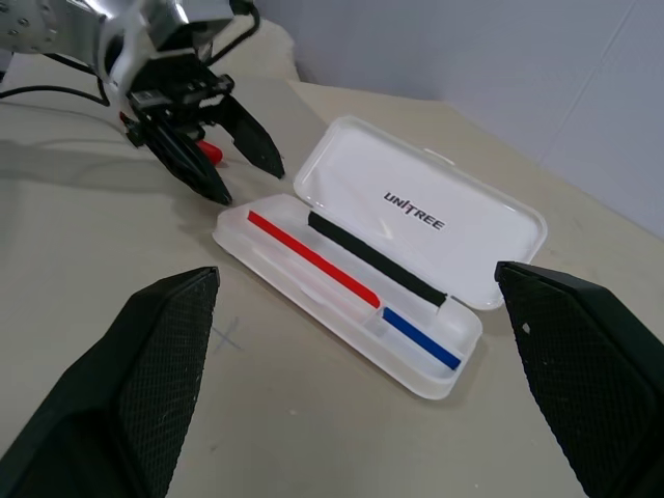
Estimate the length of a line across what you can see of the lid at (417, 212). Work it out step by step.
True span ≈ 8.4 cm
Edges: (392, 259), (445, 163)
Apparent span = sqrt((445 - 392)^2 + (259 - 163)^2) = 110 px
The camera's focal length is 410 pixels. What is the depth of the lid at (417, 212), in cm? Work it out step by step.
Distance from the camera = focal length * true span / apparent span = 410 * 8.4 / 110 = 31.3 cm
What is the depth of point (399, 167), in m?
0.320
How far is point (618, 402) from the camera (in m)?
0.061
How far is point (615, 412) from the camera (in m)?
0.062
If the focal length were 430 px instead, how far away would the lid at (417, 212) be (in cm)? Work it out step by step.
Distance from the camera = focal length * true span / apparent span = 430 * 8.4 / 110 = 32.8 cm
